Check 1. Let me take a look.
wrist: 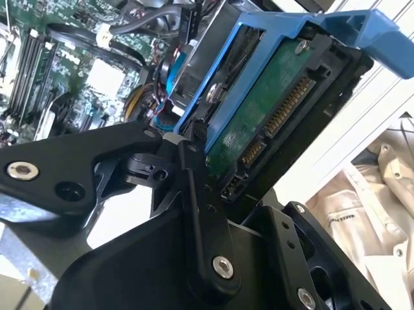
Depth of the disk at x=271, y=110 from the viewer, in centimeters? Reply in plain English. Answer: The camera is 10.0cm from the disk at x=271, y=110.
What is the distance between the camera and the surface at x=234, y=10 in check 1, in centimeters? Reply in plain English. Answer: About 22.1cm from the camera.
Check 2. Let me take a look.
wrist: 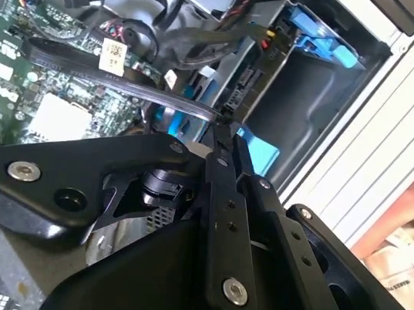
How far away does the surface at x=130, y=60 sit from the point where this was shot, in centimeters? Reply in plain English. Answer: Estimated at 28.9cm.
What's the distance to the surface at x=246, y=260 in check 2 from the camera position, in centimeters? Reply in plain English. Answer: About 7.3cm.
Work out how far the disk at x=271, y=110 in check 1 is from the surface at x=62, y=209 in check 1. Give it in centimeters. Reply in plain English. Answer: About 7.8cm.
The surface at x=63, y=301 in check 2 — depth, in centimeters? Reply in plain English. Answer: About 5.4cm from the camera.
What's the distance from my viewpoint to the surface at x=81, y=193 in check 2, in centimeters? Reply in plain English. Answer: About 7.2cm from the camera.
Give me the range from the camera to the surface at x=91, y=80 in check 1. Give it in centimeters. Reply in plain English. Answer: About 37.1cm.
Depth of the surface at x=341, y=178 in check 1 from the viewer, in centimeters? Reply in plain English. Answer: It's roughly 64.8cm from the lens.
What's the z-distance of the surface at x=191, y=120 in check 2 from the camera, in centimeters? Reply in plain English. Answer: It's about 21.4cm away.
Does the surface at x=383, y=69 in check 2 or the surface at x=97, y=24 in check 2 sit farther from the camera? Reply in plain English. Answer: I think the surface at x=97, y=24 in check 2.
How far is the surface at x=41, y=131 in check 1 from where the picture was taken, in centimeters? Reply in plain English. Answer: About 34.2cm from the camera.
